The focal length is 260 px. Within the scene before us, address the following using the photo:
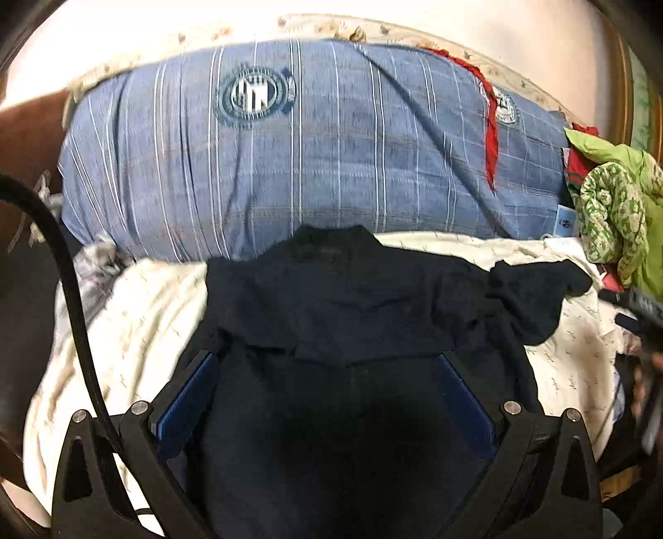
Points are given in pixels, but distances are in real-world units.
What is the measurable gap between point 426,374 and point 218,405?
0.221 metres

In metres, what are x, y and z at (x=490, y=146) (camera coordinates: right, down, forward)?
(0.381, -0.305, 0.443)

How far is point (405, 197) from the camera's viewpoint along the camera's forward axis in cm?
46.2

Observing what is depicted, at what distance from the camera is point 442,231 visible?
0.489m

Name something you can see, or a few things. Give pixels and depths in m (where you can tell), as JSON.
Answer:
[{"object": "red strip", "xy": [491, 137], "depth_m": 0.435}, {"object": "large blue checked pillow", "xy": [311, 158], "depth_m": 0.423}, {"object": "black cable", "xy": [71, 282]}, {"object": "dark navy garment", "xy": [332, 315], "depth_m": 0.319}]

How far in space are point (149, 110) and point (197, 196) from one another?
230 millimetres

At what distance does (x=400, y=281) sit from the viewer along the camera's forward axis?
361 mm

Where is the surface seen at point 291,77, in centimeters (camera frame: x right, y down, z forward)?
(-6.5, -37.6, 36.7)

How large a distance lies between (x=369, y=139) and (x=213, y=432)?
50.5cm

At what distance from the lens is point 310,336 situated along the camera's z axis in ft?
0.964

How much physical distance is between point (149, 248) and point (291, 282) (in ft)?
1.042

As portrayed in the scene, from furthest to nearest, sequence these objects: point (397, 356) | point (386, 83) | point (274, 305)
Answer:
point (386, 83)
point (274, 305)
point (397, 356)

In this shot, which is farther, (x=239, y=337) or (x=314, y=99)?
(x=314, y=99)

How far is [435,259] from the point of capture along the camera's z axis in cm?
40.7

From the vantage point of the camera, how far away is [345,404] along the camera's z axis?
0.757ft

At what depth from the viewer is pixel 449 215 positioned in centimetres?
48.0

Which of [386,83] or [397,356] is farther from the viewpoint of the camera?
[386,83]

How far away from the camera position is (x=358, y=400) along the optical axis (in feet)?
0.765
